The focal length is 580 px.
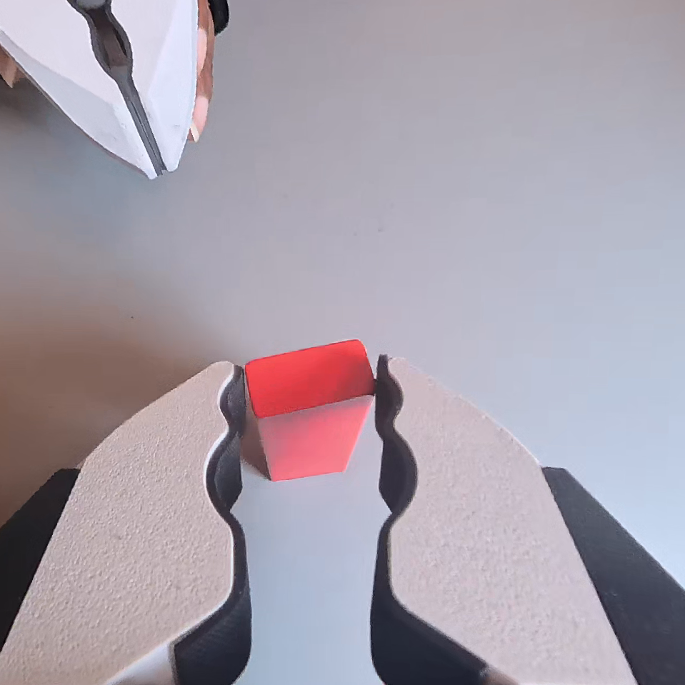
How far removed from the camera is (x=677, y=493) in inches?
8.90

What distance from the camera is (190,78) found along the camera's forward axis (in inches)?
7.28

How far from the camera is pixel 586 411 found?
0.236m

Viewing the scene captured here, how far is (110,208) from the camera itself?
25.2cm

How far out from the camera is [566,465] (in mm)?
227

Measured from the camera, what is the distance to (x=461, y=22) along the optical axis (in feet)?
1.022

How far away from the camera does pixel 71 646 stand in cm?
6.2

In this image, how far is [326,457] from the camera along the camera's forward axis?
0.185m

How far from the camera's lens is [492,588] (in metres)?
0.071
